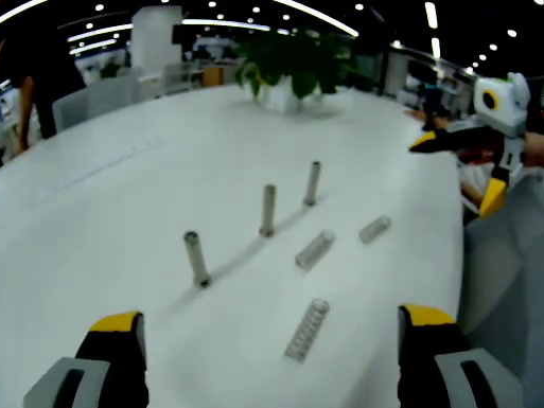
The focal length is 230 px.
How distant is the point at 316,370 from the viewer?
0.424 feet

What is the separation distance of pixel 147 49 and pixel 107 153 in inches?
178.22

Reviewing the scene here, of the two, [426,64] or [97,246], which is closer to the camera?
[97,246]

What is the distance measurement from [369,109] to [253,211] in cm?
92.0

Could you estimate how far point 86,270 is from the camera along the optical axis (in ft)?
0.561

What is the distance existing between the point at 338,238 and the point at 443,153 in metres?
0.632

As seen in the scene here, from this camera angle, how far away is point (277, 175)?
1.131ft

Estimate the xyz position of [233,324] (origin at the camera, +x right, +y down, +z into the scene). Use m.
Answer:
(-0.030, 0.095, 0.157)

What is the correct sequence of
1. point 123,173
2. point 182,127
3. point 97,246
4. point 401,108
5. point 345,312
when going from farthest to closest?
point 401,108
point 182,127
point 123,173
point 97,246
point 345,312

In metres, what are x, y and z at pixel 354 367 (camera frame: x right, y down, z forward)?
(0.064, 0.123, 0.129)

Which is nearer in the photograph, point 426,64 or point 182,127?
point 182,127

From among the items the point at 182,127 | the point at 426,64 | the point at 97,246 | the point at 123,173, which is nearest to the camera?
the point at 97,246

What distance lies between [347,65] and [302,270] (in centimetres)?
62.9

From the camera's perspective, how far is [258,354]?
138mm

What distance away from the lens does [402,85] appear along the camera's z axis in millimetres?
4035

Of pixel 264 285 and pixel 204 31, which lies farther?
pixel 204 31

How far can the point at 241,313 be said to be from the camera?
0.544 ft

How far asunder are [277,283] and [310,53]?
0.585 m

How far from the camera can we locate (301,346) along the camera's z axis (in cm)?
14.5

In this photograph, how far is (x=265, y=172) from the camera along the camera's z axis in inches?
13.76

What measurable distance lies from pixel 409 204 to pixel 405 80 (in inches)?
213.32

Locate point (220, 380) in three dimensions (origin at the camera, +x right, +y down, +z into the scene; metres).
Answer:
(-0.036, 0.123, 0.118)

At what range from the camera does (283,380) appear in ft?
0.401
